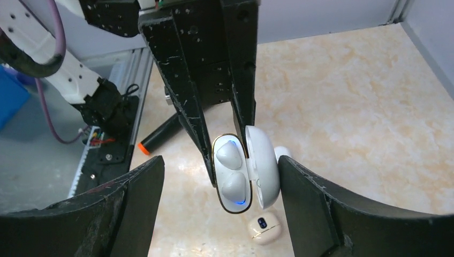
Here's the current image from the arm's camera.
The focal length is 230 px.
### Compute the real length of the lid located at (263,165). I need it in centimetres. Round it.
5 centimetres

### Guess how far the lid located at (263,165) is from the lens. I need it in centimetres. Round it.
13 centimetres

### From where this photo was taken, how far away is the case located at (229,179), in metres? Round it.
0.14 metres

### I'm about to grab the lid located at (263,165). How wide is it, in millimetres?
15 millimetres

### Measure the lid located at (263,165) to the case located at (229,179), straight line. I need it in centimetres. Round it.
2 centimetres

